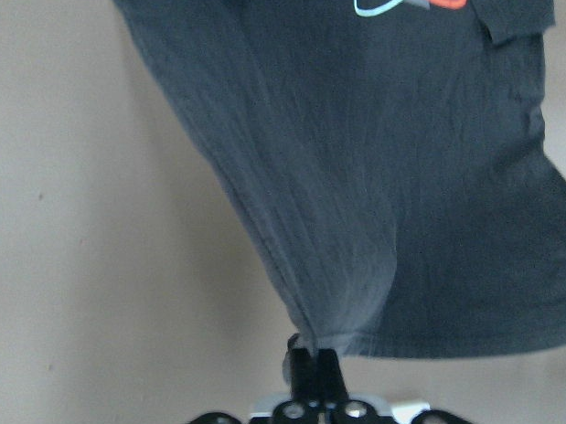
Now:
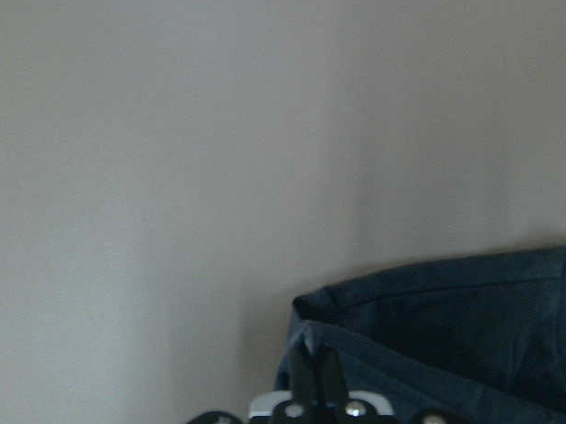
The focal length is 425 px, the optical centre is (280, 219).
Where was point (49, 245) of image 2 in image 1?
out of view
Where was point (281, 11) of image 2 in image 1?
out of view
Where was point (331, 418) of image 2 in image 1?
on the gripper
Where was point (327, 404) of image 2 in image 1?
on the gripper
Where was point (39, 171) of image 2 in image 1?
out of view
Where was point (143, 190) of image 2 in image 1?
out of view
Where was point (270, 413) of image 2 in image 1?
on the gripper
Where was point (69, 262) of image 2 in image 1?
out of view
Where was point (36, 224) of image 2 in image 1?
out of view
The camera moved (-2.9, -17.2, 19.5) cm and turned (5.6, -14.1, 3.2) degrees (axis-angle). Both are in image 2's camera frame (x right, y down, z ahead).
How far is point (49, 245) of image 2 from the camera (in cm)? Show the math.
In image 1: out of view, so can't triangulate
Depth by eye: about 20.8 cm
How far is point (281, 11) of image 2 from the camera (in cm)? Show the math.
In image 1: out of view, so can't triangulate
Depth by eye: about 24.9 cm
